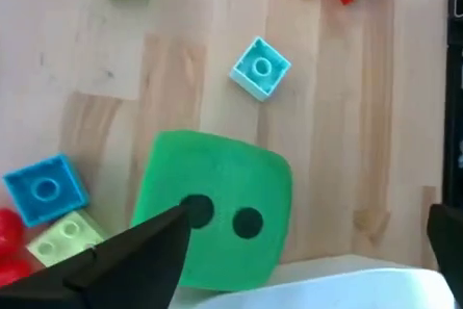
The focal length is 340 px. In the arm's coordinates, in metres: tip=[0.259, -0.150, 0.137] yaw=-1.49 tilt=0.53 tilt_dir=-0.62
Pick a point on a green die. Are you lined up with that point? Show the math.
Green die: at (214, 175)
Going straight down, the gripper lands at: (252, 202)
Error right in the image ~ -0.019 m
Error up in the image ~ 0.015 m
Image right, in the arm's axes = (cos(yaw), sin(yaw)) = (cos(-1.49), sin(-1.49)) = (0.081, -0.997)
Image up, in the arm's axes = (-sin(yaw), cos(yaw)) = (0.997, 0.081)
Move = error right * image right + error up * image up = -0.019 * (0.081, -0.997) + 0.015 * (0.997, 0.081) = (0.013, 0.020) m
New position = tip + move = (0.259, -0.150) + (0.013, 0.020) = (0.272, -0.130) m
Length of the move = sqrt(0.013**2 + 0.020**2) = 0.024 m
Lined up (within 0.02 m)? 0.024 >= 0.02, so no
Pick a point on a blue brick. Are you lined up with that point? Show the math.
Blue brick: at (46, 188)
Going straight down, the gripper lands at: (252, 202)
Error right in the image ~ -0.108 m
Error up in the image ~ 0.008 m
Image right, in the arm's axes = (cos(yaw), sin(yaw)) = (cos(-1.49), sin(-1.49)) = (0.081, -0.997)
Image up, in the arm's axes = (-sin(yaw), cos(yaw)) = (0.997, 0.081)
Move = error right * image right + error up * image up = -0.108 * (0.081, -0.997) + 0.008 * (0.997, 0.081) = (-0.001, 0.108) m
New position = tip + move = (0.259, -0.150) + (-0.001, 0.108) = (0.258, -0.042) m
Length of the move = sqrt((-0.001)**2 + 0.108**2) = 0.108 m
Lined up (within 0.02 m)? 0.108 >= 0.02, so no
